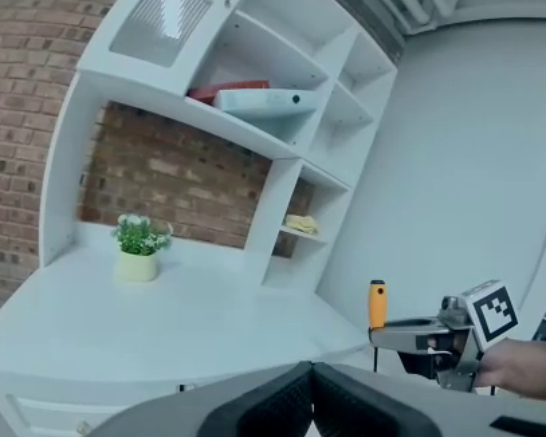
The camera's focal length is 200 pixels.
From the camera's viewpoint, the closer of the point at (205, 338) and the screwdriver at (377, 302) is the screwdriver at (377, 302).
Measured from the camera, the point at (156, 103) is 59 centimetres away.
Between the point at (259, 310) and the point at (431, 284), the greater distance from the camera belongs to the point at (431, 284).
